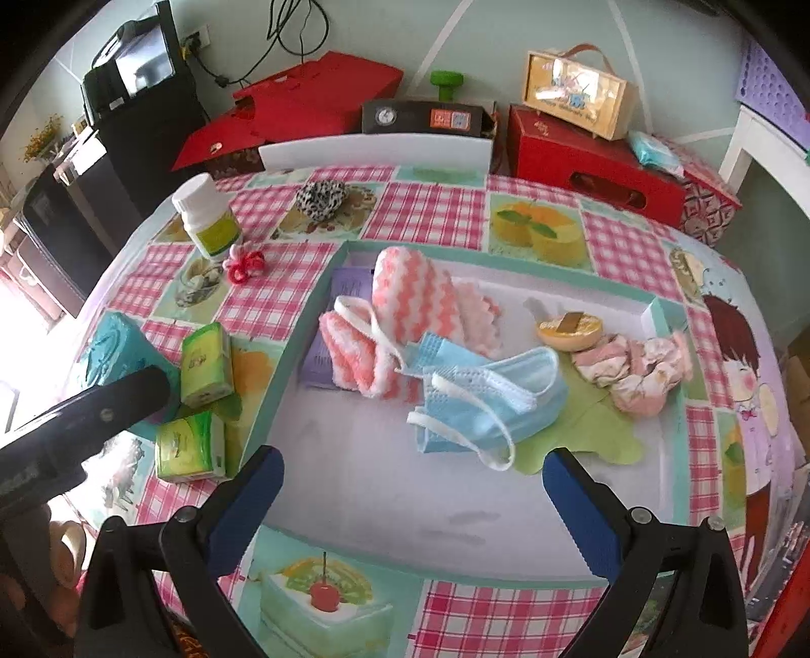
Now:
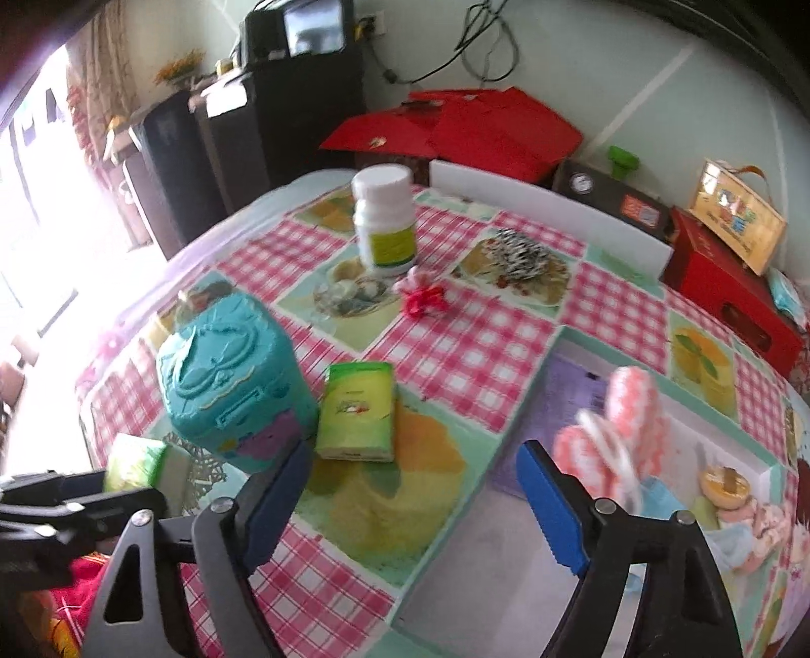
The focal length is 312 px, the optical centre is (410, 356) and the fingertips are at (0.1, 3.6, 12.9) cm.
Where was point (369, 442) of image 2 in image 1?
[208, 381]
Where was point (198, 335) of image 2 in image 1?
[91, 351]
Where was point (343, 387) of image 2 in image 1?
[191, 351]
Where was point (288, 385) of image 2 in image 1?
[144, 357]
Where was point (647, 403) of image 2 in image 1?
[405, 273]
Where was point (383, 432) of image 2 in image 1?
[216, 370]
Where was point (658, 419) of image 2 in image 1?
[441, 285]
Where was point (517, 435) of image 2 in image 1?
[308, 339]
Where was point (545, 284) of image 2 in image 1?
[351, 214]
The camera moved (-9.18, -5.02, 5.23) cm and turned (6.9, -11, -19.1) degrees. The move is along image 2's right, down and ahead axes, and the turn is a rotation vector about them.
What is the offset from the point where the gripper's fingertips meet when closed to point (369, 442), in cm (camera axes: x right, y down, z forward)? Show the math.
Match in image 1: (208, 381)
Lens distortion: too large to triangulate
Estimated depth: about 17.4 cm
Right of the camera: about -2.4 cm
Down from the camera: about 4.9 cm
From the fingertips = (right, down, depth) - fingertips = (-2.4, 4.9, 17.4) - (0.1, 3.6, 12.9) = (-2.5, 1.3, 4.5) cm
If I closed now, would that point be between the fingertips? no
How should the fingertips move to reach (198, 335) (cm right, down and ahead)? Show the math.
Match in image 1: (91, 351)
Lens distortion: too large to triangulate
Estimated depth: about 14.4 cm
Right of the camera: about -11.8 cm
Down from the camera: about -1.2 cm
From the fingertips = (right, down, depth) - fingertips = (-11.8, -1.2, 14.4) - (0.1, 3.6, 12.9) = (-11.9, -4.8, 1.5) cm
If I closed now, would that point be between the fingertips? no
